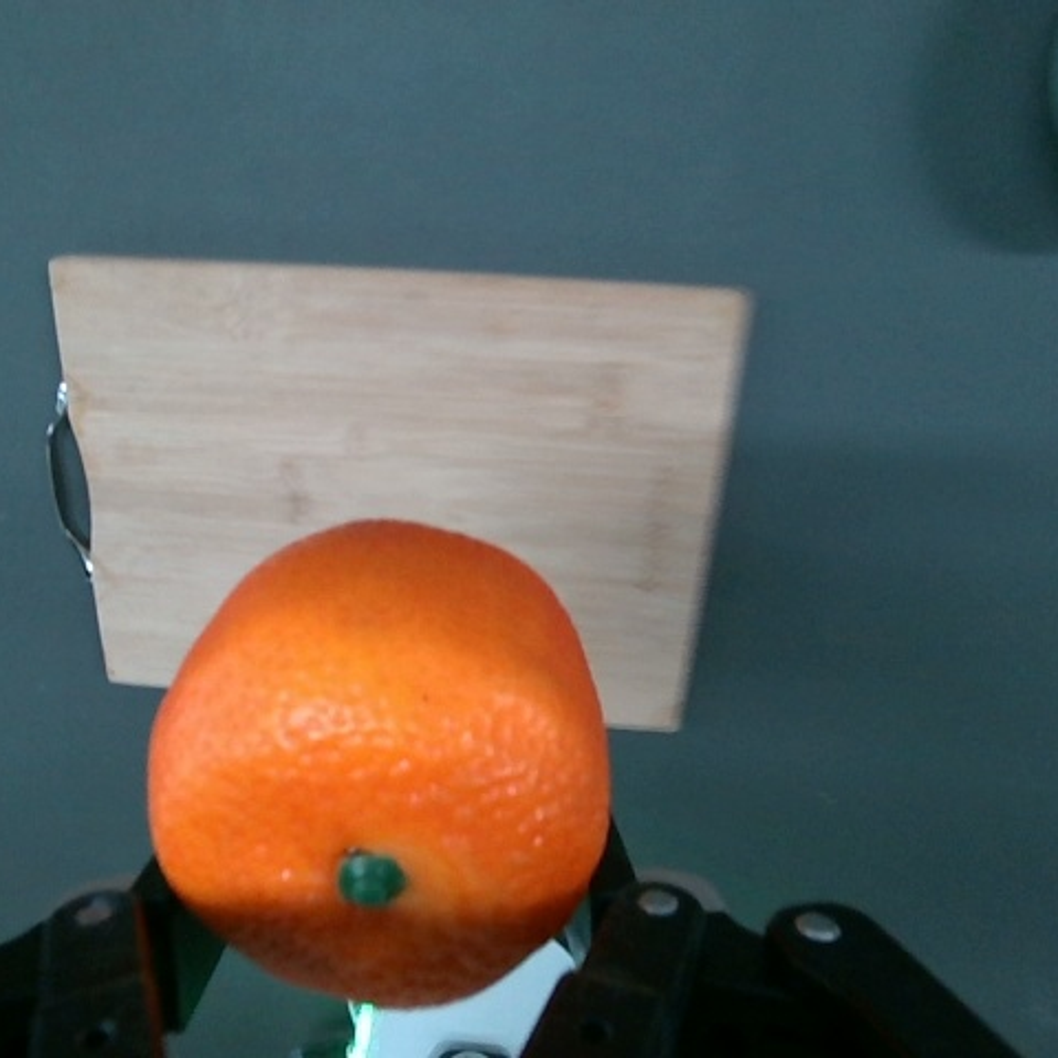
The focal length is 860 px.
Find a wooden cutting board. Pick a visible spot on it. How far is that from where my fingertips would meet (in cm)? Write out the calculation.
Where the fingertips would meet: at (402, 861), depth ≈ 16.4 cm
Wooden cutting board: at (256, 406), depth ≈ 42.8 cm
Ahead = object depth - fingertip depth = 42.8 - 16.4 = 26.4 cm
Right of the fingertips ≈ -9.0 cm
Down from the fingertips ≈ -12.8 cm
Distance = √(ahead² + right² + down²) = √(26.4² + (-9.0)² + (-12.8)²) = 30.7 cm
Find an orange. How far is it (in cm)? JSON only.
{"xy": [384, 783], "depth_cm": 10.5}
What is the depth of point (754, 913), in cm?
54.0
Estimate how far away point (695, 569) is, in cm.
44.1
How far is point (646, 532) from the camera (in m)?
0.435
